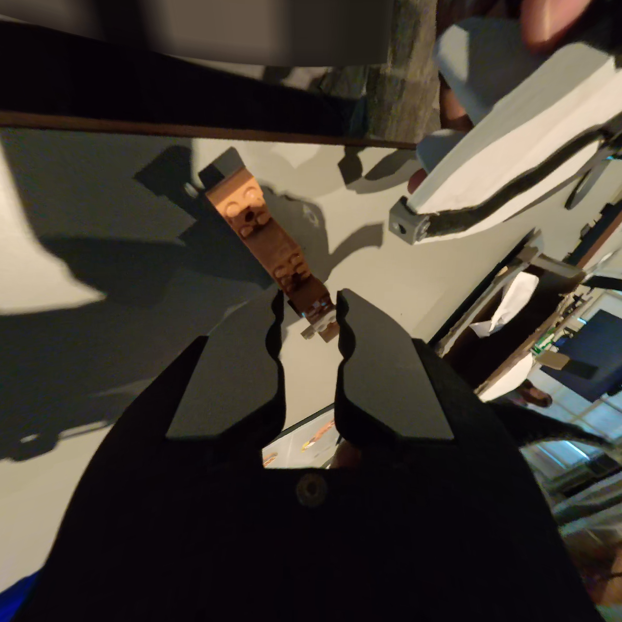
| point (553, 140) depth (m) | 0.082 |
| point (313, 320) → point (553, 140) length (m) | 0.105 |
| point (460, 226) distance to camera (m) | 0.109 |
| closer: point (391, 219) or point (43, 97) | point (43, 97) |
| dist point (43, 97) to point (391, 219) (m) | 0.111 |
